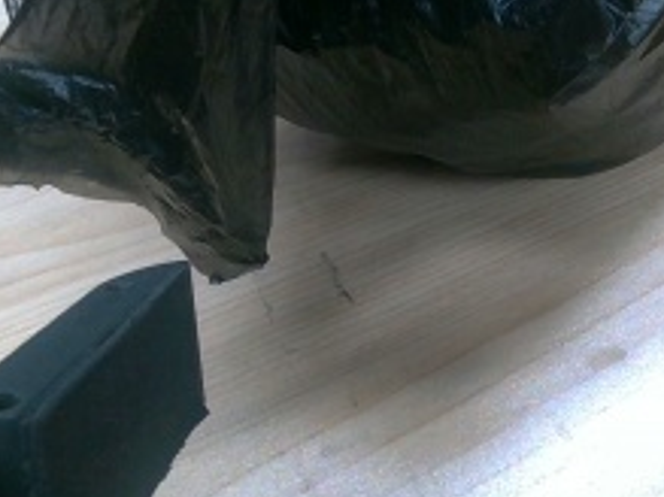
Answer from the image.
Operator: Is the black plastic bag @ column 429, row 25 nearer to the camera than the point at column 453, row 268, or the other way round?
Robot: the black plastic bag @ column 429, row 25
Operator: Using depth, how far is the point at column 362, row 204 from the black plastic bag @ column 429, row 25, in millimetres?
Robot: 97 millimetres
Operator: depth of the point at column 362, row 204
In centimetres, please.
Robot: 20.9 centimetres
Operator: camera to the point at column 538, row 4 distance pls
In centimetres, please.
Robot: 10.6 centimetres
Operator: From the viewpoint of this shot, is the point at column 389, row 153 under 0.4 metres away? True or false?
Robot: true
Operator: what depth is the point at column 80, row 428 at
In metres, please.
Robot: 0.071 metres
